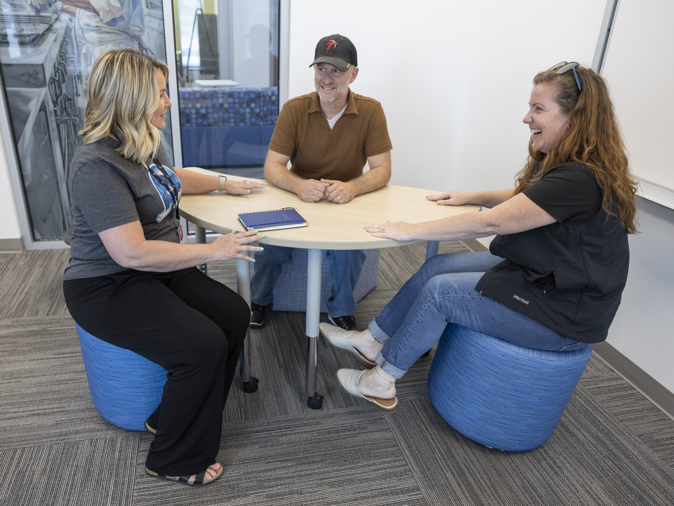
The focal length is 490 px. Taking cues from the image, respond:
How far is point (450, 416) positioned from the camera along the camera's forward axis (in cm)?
176

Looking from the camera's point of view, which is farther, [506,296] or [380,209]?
[380,209]

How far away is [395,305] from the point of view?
6.14ft

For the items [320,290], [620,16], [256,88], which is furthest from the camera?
[256,88]

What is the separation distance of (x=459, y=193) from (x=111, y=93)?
130 cm

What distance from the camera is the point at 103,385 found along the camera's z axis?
1.63m

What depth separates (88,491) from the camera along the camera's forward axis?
149 centimetres

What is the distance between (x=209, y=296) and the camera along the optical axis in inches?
64.9

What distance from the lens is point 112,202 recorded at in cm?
132

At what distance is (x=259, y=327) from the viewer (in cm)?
238

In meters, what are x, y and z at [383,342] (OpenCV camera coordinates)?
(0.18, 0.35, 1.91)

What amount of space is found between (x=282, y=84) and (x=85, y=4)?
1129mm

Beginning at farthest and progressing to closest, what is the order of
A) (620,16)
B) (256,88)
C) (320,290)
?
1. (256,88)
2. (620,16)
3. (320,290)

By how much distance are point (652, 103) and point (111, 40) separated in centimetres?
270

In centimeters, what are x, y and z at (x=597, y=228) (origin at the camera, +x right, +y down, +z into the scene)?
(75, -7, 141)

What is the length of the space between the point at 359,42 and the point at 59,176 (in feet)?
6.53

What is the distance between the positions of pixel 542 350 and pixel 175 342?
1134mm

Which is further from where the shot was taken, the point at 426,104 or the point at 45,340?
the point at 426,104

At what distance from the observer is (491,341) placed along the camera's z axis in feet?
5.16

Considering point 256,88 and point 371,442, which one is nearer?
point 371,442

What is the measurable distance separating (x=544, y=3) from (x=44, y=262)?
3144mm

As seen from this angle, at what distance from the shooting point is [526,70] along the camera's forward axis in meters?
2.70

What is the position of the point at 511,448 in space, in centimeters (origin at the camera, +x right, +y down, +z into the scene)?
(60, 68, 170)
